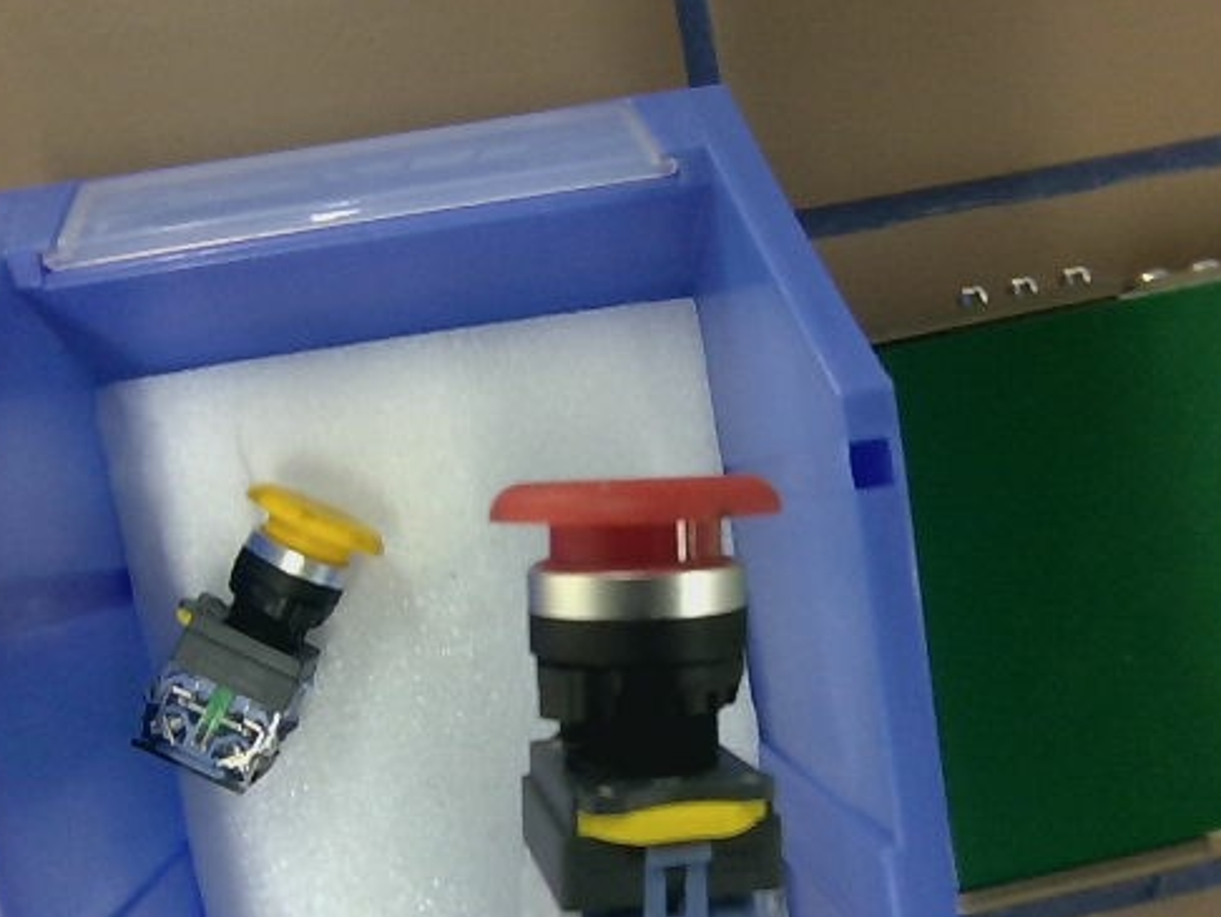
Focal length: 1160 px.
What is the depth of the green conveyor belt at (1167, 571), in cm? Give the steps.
True span ≈ 15.0 cm
Edges: (1127, 299), (1206, 831)
Span in the image = √((1206 - 1127)² + (831 - 299)²) = 538 px
Depth = focal length × true span / span in the image = 1160 × 15.0 / 538 = 32.3 cm
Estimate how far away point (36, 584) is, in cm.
28.4
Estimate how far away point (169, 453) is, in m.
0.335
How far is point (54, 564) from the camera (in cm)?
29.5
